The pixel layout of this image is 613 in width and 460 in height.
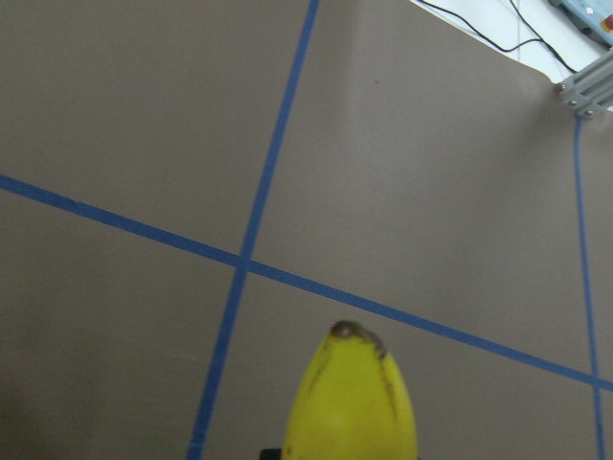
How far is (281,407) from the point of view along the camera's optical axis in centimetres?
33.2

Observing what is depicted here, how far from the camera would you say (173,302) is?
334mm

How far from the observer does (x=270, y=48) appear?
44.9 centimetres

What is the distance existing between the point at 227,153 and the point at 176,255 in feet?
0.34

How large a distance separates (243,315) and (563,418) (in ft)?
1.02

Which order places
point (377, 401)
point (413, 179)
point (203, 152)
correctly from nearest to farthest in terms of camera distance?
point (377, 401), point (203, 152), point (413, 179)

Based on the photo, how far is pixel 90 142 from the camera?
35.6 centimetres

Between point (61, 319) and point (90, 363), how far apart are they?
3.7cm

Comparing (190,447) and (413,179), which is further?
(413,179)

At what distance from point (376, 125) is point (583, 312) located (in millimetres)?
290

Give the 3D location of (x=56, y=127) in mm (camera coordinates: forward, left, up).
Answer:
(352, 198, 83)

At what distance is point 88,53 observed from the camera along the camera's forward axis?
38.3 centimetres

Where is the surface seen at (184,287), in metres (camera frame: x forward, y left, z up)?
(0.340, 0.093, -0.043)

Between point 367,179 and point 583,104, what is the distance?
0.36 m

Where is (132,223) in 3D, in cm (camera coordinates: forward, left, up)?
(34.5, 13.5, 0.6)

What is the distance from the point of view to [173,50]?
411mm

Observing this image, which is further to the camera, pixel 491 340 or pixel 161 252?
pixel 491 340

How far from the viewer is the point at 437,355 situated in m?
0.39

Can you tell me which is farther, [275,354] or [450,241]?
[450,241]

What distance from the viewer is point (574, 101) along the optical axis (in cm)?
58.2

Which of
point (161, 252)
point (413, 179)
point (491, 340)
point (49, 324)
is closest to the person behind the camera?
point (49, 324)

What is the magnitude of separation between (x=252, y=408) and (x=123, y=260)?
14.6cm

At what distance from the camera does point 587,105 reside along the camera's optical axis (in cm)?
58.8
